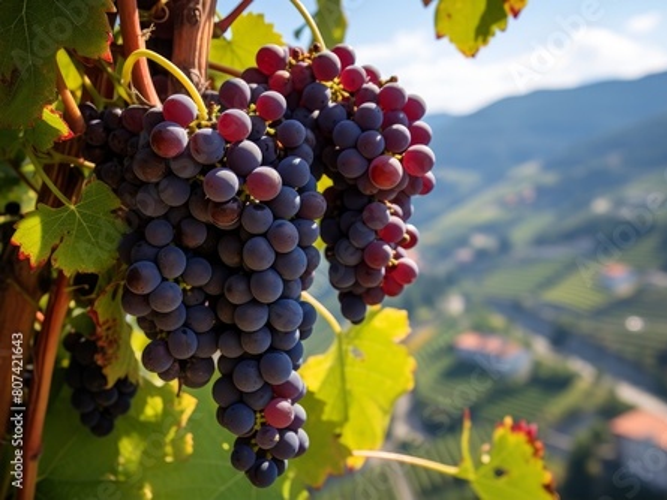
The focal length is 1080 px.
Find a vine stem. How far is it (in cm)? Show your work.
Location: (408, 461)
Edge pixels: (354, 449), (457, 470)
Size in pixels = √((457 − 354)² + (470 − 449)²) = 105 px
Actual size ≈ 6.2 cm
Depth = focal length × actual size ÷ size in pixels = 1080 × 6.2 ÷ 105 = 63.8 cm
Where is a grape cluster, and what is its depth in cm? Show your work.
Location: (263, 228)
Edge pixels: (233, 464), (317, 48)
Size in pixels = √((317 − 233)² + (464 − 48)²) = 424 px
Actual size ≈ 23.6 cm
Depth = focal length × actual size ÷ size in pixels = 1080 × 23.6 ÷ 424 = 60.1 cm
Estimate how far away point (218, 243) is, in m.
0.603
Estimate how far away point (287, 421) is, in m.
0.602
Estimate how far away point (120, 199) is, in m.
0.605
